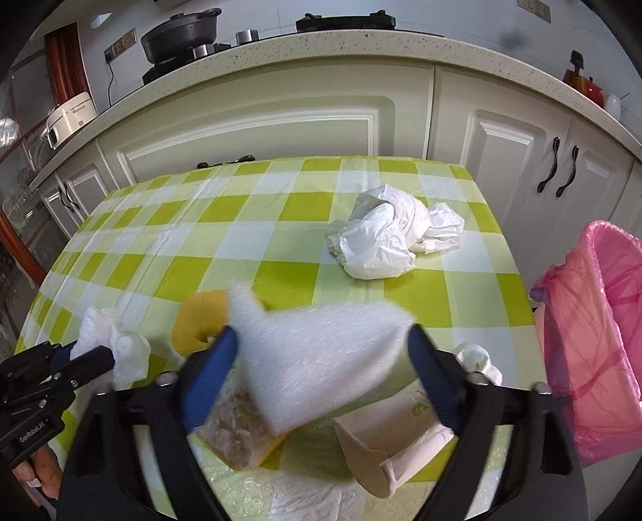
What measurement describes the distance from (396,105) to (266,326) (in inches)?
14.26

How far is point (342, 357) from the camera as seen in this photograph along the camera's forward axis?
0.102 meters

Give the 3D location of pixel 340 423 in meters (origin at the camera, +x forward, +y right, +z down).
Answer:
(0.124, 0.010, 0.093)

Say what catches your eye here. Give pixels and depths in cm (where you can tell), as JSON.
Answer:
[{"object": "pink bag", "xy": [594, 353]}, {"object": "white foam sheet", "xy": [317, 357], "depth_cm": 9.8}, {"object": "crumpled white plastic bag", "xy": [393, 237], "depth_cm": 16.0}]

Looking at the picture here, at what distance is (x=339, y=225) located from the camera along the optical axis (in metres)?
0.252

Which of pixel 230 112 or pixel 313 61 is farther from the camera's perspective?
pixel 230 112

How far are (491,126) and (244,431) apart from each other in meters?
0.492

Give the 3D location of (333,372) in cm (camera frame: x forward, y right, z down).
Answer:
(10.0, 0.5, 4.7)

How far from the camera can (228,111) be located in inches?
13.38

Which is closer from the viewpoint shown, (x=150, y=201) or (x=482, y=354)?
(x=482, y=354)

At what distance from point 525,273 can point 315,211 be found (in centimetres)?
63.9

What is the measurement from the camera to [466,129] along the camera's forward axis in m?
0.309

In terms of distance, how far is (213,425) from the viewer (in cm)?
11.1

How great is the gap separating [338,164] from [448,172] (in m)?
0.166

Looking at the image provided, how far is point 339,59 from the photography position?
25.8cm

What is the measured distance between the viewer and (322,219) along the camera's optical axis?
0.263 metres

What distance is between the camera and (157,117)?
1.103 feet

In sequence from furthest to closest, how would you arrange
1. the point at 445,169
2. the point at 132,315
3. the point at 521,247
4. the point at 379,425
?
the point at 521,247
the point at 445,169
the point at 132,315
the point at 379,425
